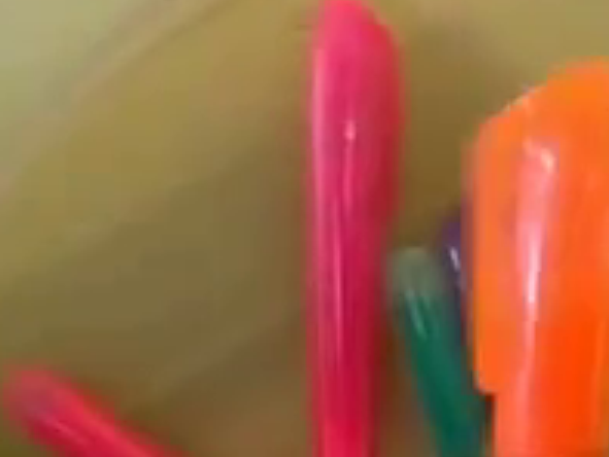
Question: depth from camera for the surface at (208, 84)
a. 6 cm
b. 17 cm
c. 10 cm
Answer: b

Question: Where along the depth axis is the surface at (428, 174), counting from the camera?
a. 17 cm
b. 26 cm
Answer: a

Question: For this image, determine the depth of the surface at (319, 260).
a. 29 cm
b. 86 cm
c. 50 cm
d. 17 cm
Answer: d

